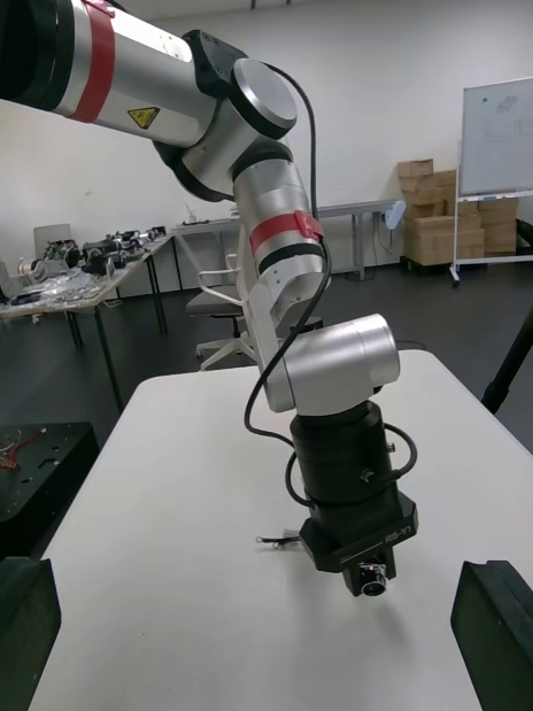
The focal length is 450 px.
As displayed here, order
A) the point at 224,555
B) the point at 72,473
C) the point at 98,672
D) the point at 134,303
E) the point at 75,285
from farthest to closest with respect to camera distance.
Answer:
the point at 134,303
the point at 75,285
the point at 72,473
the point at 224,555
the point at 98,672

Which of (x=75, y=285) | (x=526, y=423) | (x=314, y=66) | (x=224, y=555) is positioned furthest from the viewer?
(x=314, y=66)

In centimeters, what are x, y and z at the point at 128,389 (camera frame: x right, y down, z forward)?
(-86.9, 21.6, 282.6)

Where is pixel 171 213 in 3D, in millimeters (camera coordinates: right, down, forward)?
(-966, -1454, 4583)

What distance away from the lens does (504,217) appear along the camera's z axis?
4.292m

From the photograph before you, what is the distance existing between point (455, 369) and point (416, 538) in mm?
2350

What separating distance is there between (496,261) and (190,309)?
10.346 ft

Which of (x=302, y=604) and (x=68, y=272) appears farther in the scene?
(x=68, y=272)

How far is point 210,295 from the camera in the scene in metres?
2.853

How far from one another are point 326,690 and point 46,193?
505.6cm

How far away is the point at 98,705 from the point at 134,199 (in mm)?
4679

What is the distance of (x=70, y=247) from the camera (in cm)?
335.7

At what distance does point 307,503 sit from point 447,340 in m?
2.898

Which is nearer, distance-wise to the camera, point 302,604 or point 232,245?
point 302,604

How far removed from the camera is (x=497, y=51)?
4112 millimetres

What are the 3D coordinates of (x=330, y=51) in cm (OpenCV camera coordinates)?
(58.4, -279.3, 410.0)

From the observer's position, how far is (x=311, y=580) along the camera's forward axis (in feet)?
1.717

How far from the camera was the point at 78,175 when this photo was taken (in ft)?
14.548

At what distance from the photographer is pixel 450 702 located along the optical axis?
0.391 m

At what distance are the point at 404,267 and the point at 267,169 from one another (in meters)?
4.795

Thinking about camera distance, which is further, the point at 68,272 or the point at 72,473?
the point at 68,272

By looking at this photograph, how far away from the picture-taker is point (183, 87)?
403 millimetres

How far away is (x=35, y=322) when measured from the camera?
181.19 inches
